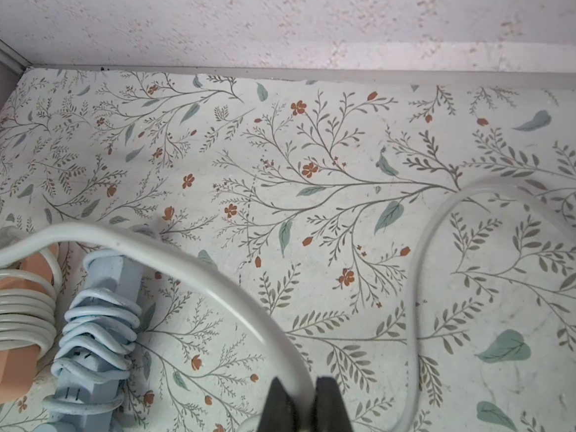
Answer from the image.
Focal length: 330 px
At what distance from the camera does the orange strip seen at (2, 329) appear? A rough figure will do. Estimated at 333 millimetres.
what is distance of the surface at (252, 348) to the camera
A rough figure will do. Around 288 millimetres.
Please give distance of the orange strip seen at (2, 329) from the surface at (561, 400). A rough figure will do. Straight line: 459 millimetres.
